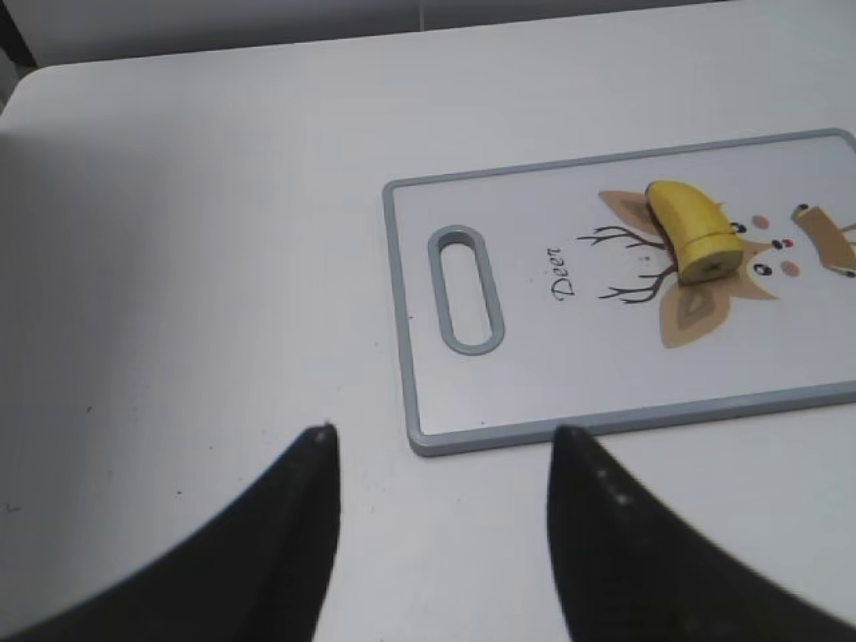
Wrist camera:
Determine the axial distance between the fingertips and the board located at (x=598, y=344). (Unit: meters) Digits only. 0.252
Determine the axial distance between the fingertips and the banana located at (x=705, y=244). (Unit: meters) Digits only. 0.283
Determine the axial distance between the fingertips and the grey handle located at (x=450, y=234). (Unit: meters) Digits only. 0.336
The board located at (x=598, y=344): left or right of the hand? right
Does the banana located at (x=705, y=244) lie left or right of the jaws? right
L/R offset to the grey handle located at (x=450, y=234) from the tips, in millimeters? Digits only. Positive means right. +10
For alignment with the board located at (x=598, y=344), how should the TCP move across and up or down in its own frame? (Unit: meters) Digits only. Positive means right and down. [+0.096, +0.092]
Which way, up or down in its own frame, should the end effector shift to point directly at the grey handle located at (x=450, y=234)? down
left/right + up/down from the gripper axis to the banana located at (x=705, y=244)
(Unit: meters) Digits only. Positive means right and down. [+0.162, +0.040]
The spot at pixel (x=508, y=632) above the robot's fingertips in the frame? no
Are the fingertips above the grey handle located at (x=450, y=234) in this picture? no
